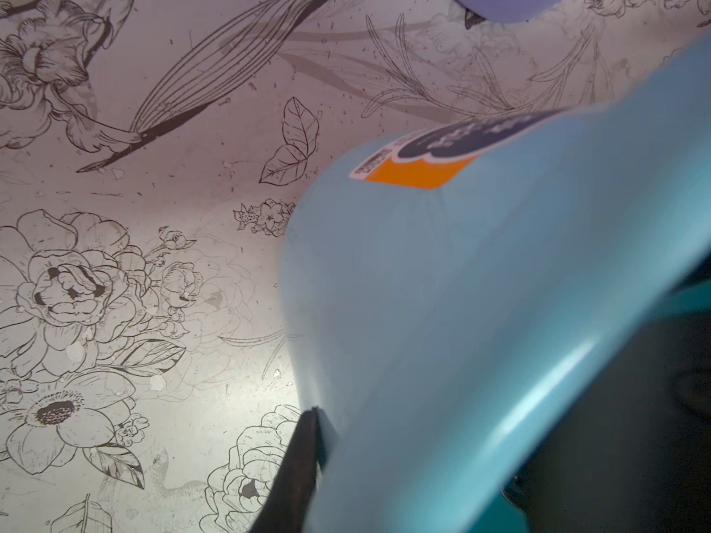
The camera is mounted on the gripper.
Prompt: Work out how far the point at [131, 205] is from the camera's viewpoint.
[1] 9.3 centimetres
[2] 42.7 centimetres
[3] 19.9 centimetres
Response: 3

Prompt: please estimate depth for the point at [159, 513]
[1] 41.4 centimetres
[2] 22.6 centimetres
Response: 2

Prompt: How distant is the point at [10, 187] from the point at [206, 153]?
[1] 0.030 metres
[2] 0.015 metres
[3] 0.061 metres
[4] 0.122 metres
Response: 4

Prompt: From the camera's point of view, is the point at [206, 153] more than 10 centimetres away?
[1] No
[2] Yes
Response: 2

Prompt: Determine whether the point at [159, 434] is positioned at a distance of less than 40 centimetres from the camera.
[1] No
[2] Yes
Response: 2

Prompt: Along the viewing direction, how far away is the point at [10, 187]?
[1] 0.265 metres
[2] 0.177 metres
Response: 2

